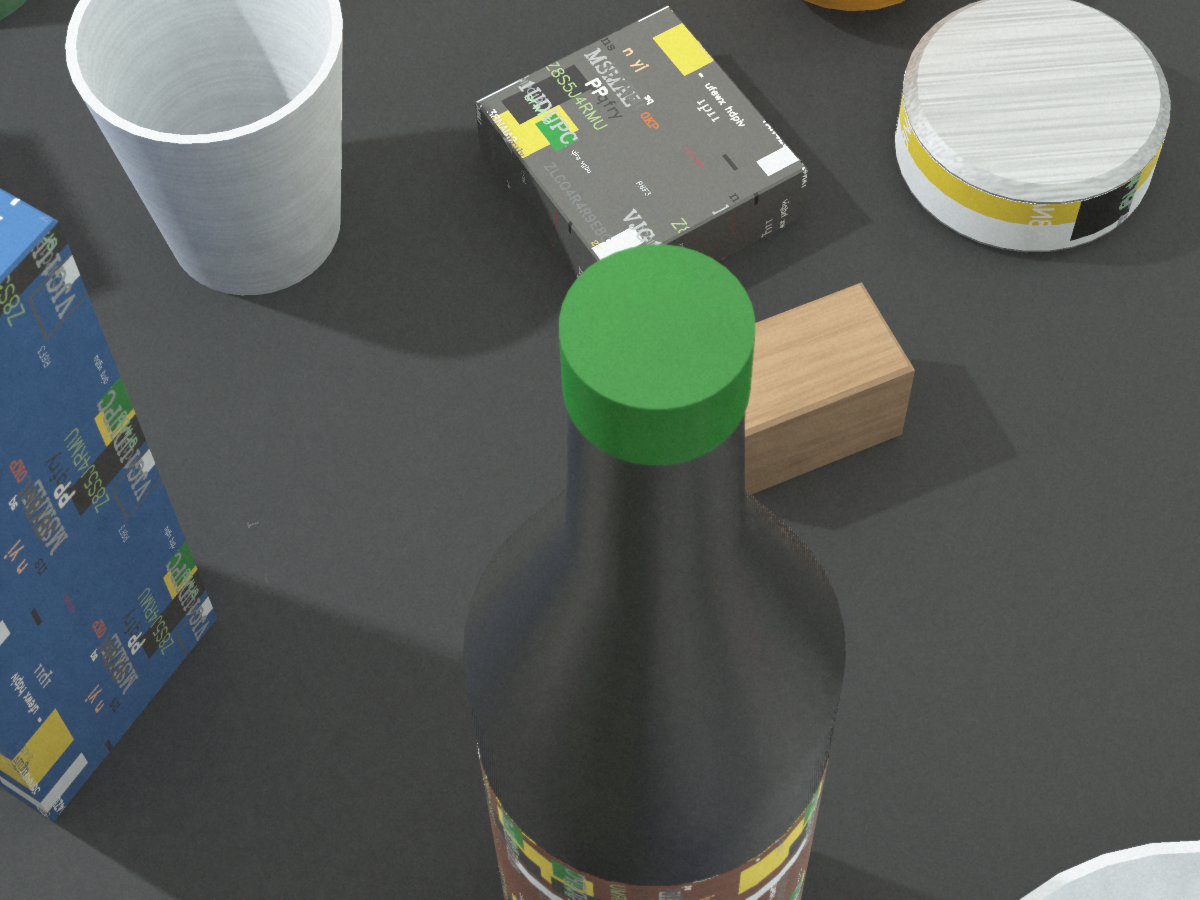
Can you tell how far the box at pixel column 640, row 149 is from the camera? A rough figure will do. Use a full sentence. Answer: The depth of the box at pixel column 640, row 149 is 689 mm.
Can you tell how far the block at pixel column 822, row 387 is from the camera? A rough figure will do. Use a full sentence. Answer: The depth of the block at pixel column 822, row 387 is 628 mm.
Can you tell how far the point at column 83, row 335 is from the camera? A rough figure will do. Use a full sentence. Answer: The depth of the point at column 83, row 335 is 497 mm.
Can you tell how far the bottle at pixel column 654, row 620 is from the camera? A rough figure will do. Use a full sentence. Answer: The depth of the bottle at pixel column 654, row 620 is 379 mm.
